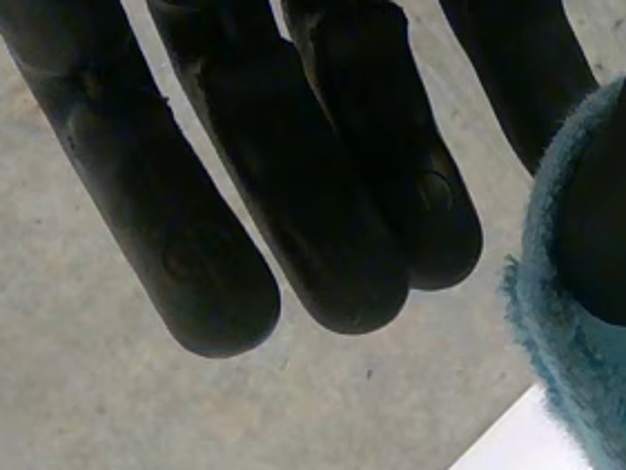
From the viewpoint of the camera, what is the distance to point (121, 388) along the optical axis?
0.66 m

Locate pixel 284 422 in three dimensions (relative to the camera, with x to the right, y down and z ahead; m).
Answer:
(-0.022, 0.144, 0.670)

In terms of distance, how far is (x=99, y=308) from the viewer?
26.04 inches

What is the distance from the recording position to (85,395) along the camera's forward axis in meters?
0.66

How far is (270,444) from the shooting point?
2.194 ft

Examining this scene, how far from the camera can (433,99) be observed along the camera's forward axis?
0.69 m

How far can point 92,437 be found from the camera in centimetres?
65.7

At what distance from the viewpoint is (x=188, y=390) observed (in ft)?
2.18

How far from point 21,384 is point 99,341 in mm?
61

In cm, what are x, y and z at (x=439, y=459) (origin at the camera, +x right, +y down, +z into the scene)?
(10.0, 18.0, 67.9)

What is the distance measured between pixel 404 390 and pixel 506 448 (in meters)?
0.10

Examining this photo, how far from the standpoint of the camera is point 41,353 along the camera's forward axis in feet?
2.15

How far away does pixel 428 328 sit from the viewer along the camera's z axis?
2.247 ft

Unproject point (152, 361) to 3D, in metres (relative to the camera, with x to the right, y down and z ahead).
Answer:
(-0.116, 0.095, 0.663)
